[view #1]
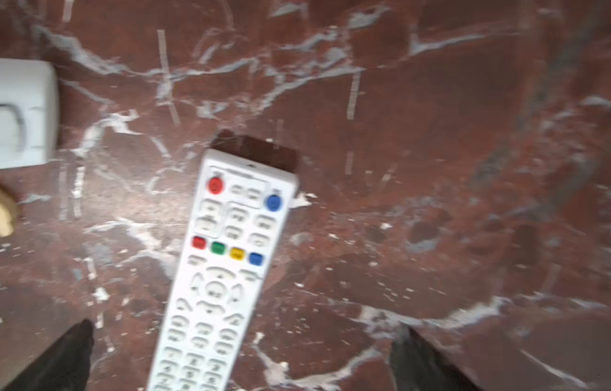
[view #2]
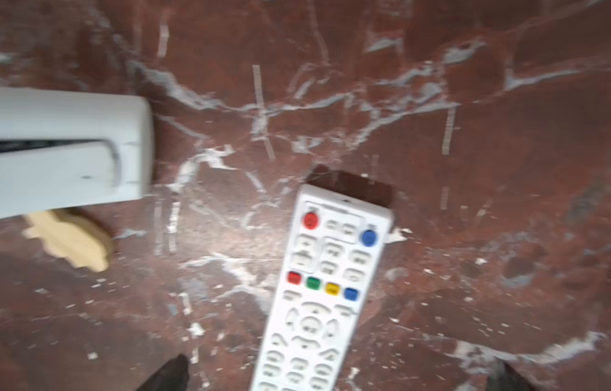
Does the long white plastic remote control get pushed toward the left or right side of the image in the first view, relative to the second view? left
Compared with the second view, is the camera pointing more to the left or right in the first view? right
